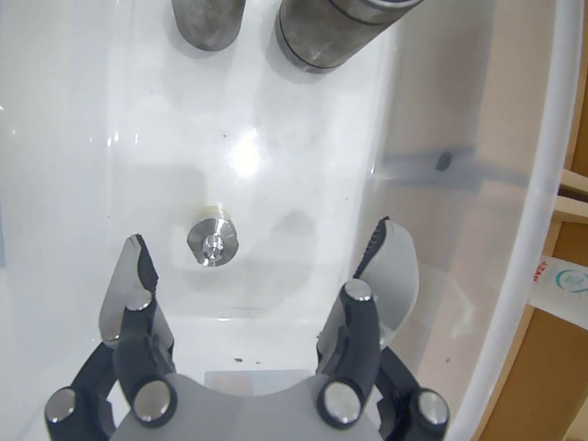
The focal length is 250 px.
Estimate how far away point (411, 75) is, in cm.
14.6
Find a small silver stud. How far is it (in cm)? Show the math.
Location: (213, 242)
Edges: (201, 218), (227, 262)
Size in pixels = sqrt((227 - 201)**2 + (262 - 218)**2) = 51 px
Actual size ~ 2.4 cm
Distance from the camera = focal length * actual size / size in pixels = 250 * 2.4 / 51 = 11.8 cm
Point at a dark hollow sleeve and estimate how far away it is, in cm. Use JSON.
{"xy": [346, 11], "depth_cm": 9.5}
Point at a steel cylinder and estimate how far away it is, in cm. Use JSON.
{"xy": [205, 1], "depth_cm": 10.3}
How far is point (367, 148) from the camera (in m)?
0.172
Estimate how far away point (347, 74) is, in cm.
16.1
